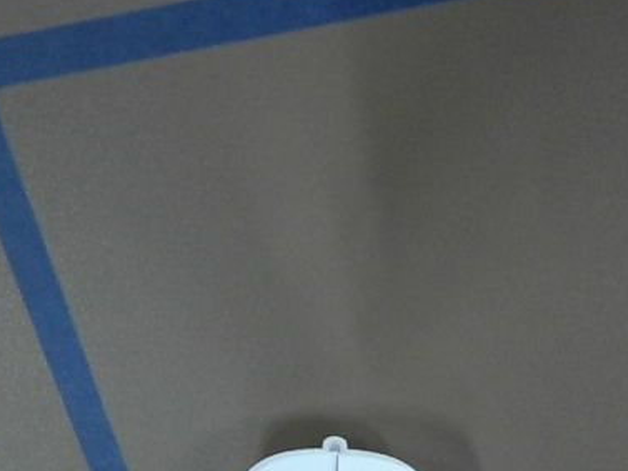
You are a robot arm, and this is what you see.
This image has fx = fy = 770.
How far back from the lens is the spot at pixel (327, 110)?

16.7 cm

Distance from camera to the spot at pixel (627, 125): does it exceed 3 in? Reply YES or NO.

YES

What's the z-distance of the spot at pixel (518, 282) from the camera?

18.2 cm

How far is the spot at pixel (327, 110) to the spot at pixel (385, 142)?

1.5 cm

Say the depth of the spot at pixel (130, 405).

19.9 cm

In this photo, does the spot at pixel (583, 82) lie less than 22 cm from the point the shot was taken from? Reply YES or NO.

YES

